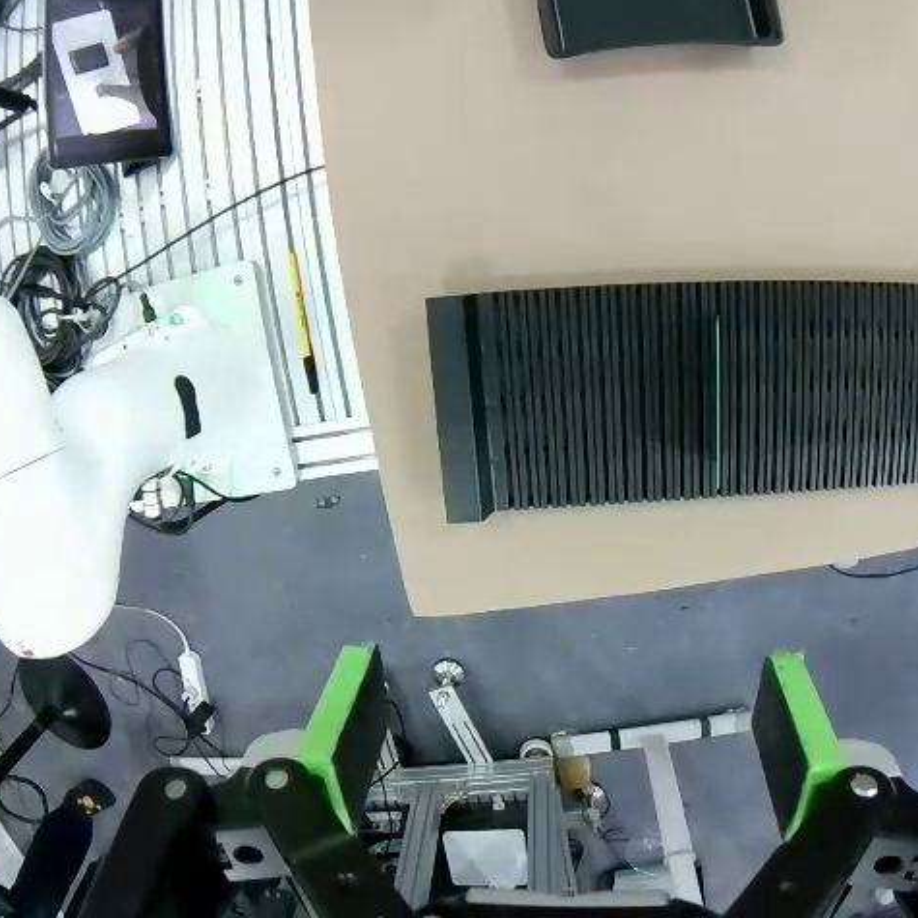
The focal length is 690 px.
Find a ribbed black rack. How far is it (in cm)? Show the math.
Pixel: (582, 397)
Opposite edges: (710, 283), (726, 495)
Apparent size = √((726 − 710)² + (495 − 283)²) = 213 px
Actual size ≈ 17.6 cm
Depth = focal length × actual size / apparent size = 690 × 17.6 / 213 = 57.0 cm
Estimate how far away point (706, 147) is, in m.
0.513
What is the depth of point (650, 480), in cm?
56.6
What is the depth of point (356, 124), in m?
0.499
